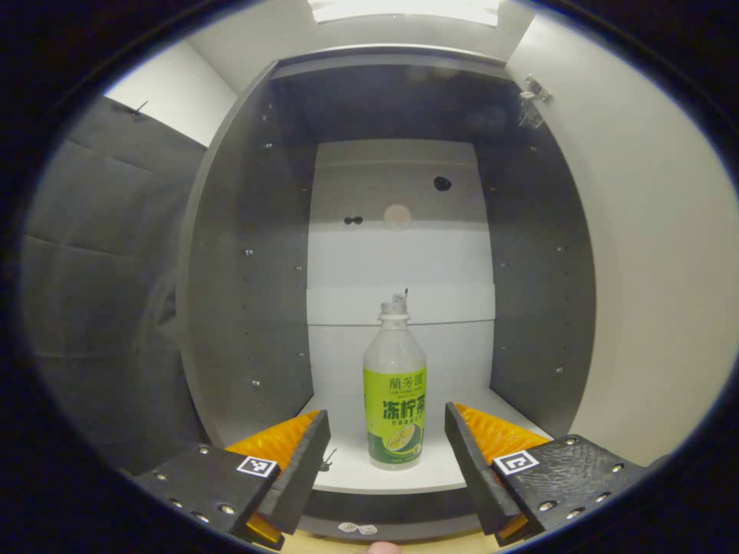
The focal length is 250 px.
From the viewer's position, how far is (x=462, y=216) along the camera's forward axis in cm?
47.3

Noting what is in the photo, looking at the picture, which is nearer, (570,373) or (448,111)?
(570,373)

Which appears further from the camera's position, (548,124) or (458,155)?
(458,155)

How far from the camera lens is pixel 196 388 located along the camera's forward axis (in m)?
0.148

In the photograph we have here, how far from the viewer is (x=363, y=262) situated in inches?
19.11

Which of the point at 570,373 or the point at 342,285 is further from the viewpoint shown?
the point at 342,285

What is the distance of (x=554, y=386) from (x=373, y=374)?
9.32 inches

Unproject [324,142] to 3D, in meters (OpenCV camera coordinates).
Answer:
(-0.112, -0.367, 0.506)

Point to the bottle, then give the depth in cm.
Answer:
(394, 389), 20.7 cm

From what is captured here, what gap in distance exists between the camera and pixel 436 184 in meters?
0.479

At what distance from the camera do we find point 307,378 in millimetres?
452

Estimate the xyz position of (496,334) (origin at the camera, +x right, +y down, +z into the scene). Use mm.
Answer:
(252, 129, 431)

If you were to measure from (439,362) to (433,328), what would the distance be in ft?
0.274

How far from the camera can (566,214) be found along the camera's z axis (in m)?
0.207

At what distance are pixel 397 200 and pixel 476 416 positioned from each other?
465mm

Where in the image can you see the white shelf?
(427, 474)

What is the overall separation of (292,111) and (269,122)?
0.116m

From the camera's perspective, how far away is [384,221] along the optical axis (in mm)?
484

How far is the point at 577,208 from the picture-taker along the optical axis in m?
0.186
